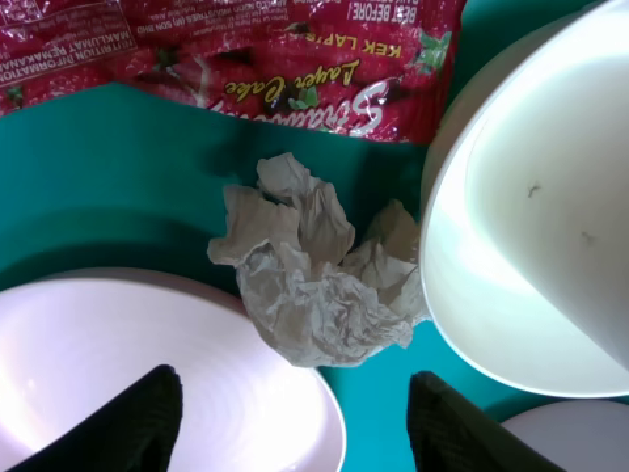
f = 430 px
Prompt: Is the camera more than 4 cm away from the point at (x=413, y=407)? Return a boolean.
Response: true

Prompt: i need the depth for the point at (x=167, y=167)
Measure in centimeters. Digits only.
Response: 14.9

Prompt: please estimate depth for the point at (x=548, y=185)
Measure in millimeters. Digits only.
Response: 108

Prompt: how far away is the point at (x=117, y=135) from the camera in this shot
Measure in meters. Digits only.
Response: 0.143

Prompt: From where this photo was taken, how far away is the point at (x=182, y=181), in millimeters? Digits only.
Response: 152

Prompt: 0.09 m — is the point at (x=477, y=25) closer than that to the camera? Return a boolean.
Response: false

